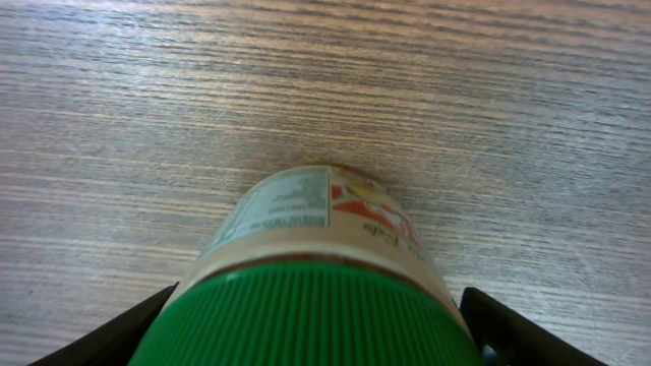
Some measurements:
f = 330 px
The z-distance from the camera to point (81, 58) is 10.3 cm.
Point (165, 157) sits 11.3 cm from the camera.
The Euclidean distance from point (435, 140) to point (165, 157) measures 9.1 cm.
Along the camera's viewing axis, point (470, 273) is 12.4 cm out.
